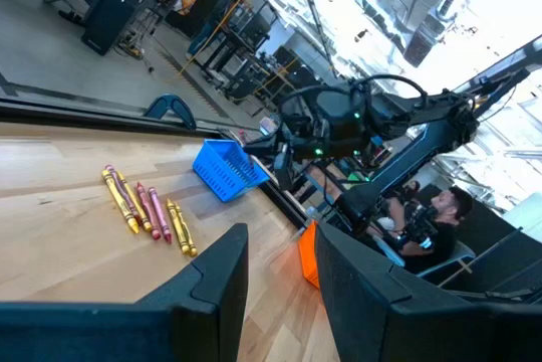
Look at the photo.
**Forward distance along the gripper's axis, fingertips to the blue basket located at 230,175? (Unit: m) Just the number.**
0.426

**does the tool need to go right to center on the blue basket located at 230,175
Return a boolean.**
False

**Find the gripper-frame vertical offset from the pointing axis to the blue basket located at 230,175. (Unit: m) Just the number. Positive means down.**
0.119

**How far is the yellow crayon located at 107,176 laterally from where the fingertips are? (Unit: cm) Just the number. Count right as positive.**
-18.4

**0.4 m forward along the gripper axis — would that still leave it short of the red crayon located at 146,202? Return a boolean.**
False

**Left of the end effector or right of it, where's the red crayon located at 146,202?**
left

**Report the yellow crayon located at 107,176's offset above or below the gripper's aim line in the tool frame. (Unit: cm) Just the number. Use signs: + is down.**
6.5

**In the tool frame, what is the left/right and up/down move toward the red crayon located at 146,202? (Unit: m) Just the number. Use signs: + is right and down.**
(-0.145, 0.101)

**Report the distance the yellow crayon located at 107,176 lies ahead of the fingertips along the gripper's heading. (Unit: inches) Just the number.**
10.3

